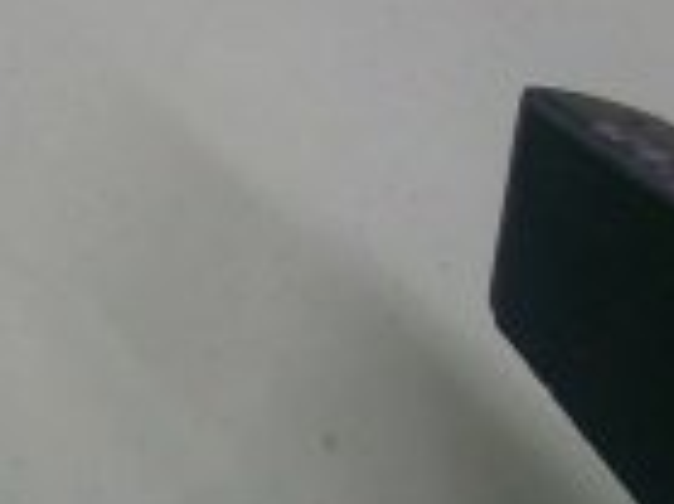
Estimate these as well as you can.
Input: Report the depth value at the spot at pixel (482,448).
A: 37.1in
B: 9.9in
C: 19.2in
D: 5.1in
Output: D: 5.1in
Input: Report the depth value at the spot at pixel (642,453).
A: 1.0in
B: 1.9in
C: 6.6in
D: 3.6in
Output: D: 3.6in
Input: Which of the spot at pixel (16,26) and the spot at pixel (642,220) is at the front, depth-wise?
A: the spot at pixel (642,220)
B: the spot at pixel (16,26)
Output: A: the spot at pixel (642,220)
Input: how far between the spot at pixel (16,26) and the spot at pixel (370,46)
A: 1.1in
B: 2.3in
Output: B: 2.3in
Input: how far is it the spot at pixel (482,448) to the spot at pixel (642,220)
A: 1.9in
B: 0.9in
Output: A: 1.9in
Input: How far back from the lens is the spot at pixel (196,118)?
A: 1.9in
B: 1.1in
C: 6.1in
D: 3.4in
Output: C: 6.1in
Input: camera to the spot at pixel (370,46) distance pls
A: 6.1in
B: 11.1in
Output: A: 6.1in
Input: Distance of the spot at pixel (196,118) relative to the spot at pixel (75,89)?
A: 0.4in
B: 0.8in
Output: B: 0.8in
